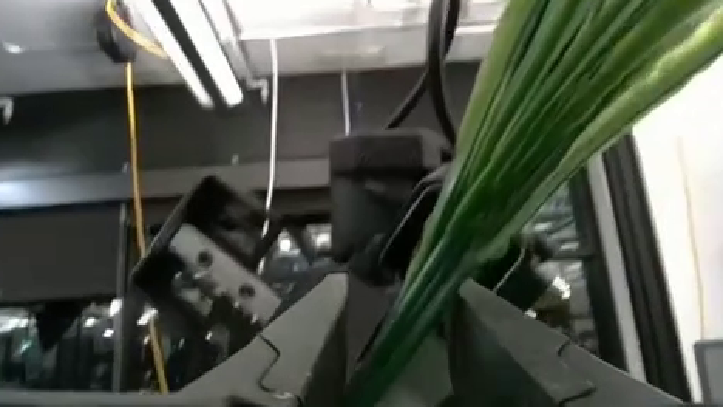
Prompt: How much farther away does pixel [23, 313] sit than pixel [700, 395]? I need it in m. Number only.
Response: 1.10

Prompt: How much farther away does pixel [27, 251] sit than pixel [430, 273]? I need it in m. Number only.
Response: 2.82

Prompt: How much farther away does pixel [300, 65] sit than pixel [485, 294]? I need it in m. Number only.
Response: 3.00

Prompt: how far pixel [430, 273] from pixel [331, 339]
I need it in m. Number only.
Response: 0.03

